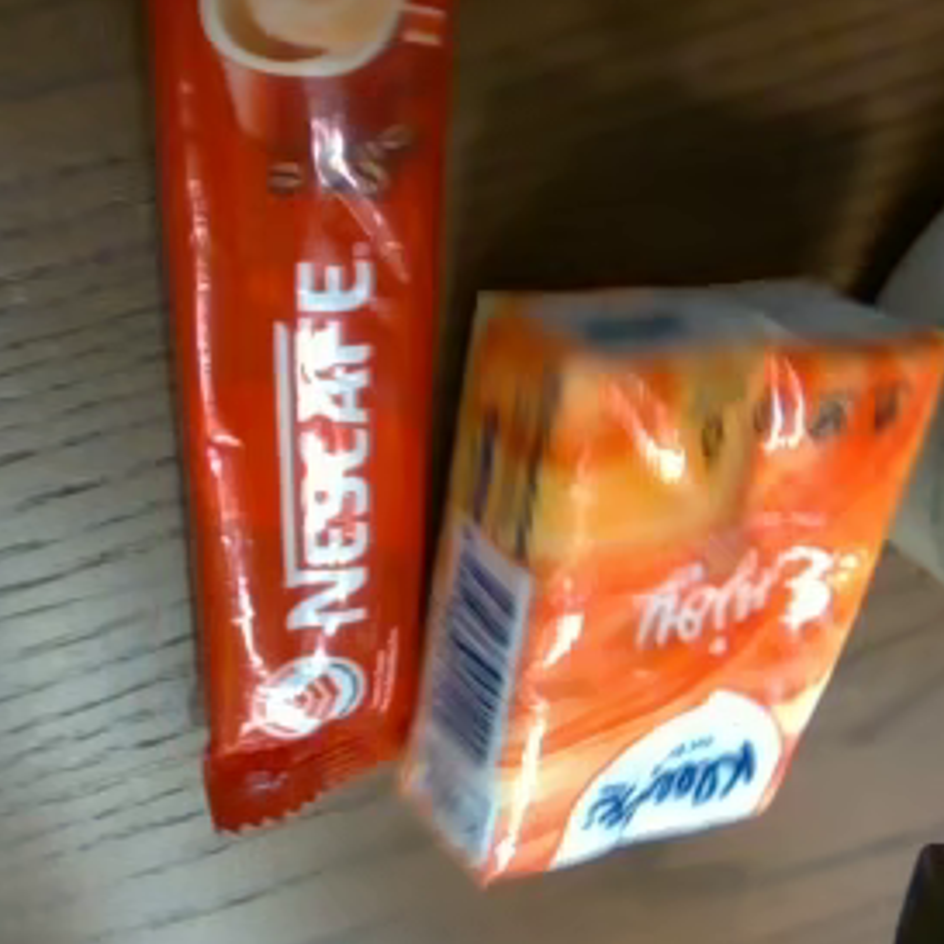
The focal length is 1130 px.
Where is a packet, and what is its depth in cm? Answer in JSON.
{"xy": [693, 427], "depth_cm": 11.5}
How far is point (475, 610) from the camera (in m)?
0.132
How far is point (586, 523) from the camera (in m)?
0.116
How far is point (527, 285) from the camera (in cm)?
13.4
